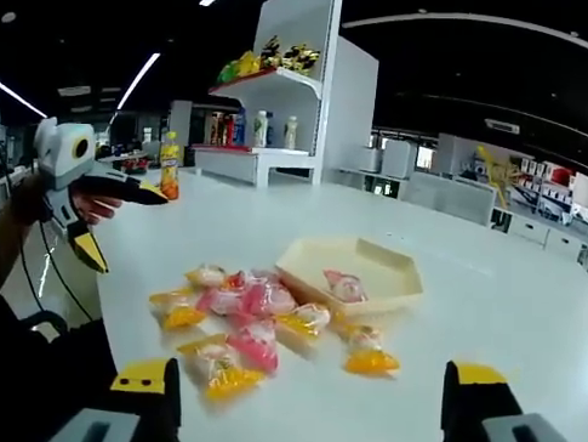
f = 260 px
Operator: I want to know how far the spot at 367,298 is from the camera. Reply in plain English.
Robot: The depth is 0.309 meters.
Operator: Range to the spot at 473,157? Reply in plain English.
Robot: I'd say 4.962 meters.
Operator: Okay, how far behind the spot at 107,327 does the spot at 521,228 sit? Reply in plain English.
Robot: Something like 1.331 meters.
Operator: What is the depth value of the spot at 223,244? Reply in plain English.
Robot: It's about 0.457 meters away.
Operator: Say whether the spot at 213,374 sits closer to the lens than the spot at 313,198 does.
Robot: Yes.
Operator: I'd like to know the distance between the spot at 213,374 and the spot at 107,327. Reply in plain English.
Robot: About 0.148 meters apart.
